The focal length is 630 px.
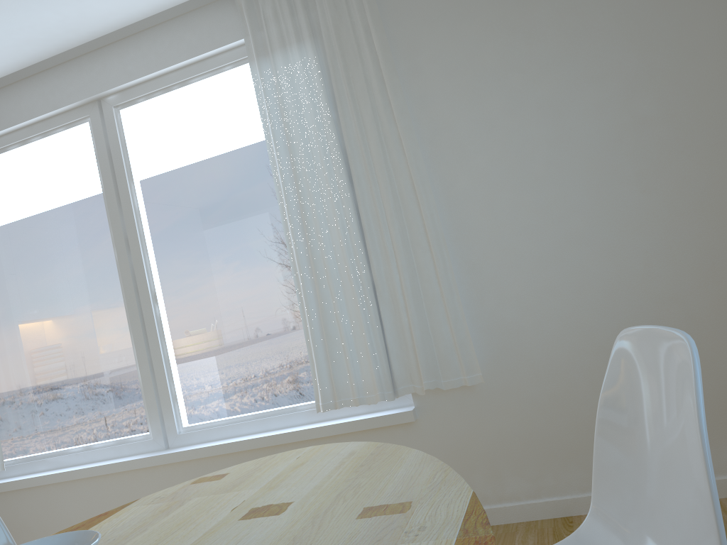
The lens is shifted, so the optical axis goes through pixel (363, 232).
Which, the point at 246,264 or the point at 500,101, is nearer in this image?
the point at 500,101

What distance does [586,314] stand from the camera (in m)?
2.62

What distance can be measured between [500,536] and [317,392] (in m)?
0.99

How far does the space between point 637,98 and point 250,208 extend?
6.09 feet

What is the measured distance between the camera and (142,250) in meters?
3.36

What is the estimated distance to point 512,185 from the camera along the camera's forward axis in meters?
2.73

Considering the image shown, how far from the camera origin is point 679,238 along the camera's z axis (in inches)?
99.5

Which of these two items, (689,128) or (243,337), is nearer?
(689,128)

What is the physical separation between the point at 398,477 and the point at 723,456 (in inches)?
73.6

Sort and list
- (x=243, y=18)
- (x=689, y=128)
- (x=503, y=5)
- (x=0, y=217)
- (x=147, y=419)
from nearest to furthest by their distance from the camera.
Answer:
(x=689, y=128)
(x=503, y=5)
(x=243, y=18)
(x=147, y=419)
(x=0, y=217)

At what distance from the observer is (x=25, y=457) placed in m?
3.55

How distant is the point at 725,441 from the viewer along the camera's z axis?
2.46 m

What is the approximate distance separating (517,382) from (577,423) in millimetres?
287

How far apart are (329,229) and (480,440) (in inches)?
45.0

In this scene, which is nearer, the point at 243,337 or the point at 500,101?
the point at 500,101

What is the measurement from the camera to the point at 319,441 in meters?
2.95

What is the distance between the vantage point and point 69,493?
336 cm

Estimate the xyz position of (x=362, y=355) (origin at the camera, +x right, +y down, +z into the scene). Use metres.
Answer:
(0.00, 0.54, 2.78)

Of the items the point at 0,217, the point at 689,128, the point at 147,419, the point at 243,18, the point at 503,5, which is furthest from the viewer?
the point at 0,217

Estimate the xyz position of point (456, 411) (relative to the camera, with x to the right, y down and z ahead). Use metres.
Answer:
(0.41, 0.79, 2.77)

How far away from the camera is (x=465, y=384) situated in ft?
8.78

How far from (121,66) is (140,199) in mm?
710

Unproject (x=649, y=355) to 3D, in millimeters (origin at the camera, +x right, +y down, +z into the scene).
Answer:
(556, 238, 1220)
